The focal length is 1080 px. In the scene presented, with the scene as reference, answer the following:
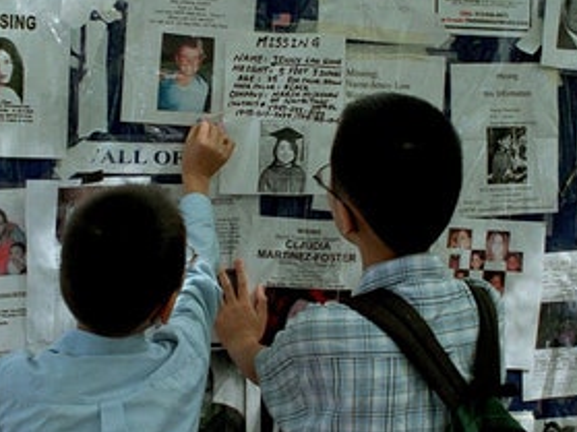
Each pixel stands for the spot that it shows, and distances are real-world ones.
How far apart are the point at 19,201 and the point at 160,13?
375 mm

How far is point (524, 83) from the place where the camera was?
1.95 m

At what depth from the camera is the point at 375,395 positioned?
1379 millimetres

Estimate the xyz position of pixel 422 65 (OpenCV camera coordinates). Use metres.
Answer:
(0.23, -0.26, 1.89)

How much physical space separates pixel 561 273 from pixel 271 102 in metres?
0.64

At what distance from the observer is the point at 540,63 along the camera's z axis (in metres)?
1.95

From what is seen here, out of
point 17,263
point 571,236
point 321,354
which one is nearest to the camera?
point 321,354

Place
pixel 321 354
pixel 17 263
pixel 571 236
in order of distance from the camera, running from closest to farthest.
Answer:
pixel 321 354, pixel 17 263, pixel 571 236

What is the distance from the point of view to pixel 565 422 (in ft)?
6.65

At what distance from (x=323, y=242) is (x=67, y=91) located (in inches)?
19.7

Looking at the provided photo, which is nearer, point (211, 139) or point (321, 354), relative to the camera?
point (321, 354)

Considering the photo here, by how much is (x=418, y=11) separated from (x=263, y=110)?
0.33 metres

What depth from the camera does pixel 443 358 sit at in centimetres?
138

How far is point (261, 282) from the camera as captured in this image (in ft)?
5.96

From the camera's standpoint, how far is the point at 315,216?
6.05ft

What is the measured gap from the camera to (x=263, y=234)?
1.82 m

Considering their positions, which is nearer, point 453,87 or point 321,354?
point 321,354

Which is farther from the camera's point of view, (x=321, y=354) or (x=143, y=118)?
(x=143, y=118)

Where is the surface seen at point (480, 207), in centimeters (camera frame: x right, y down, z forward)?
(34, -1, 194)

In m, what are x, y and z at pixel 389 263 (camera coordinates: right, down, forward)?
(0.13, 0.06, 1.43)

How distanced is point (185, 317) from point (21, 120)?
1.41ft

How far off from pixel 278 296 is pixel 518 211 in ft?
1.55

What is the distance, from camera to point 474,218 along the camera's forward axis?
1936 millimetres
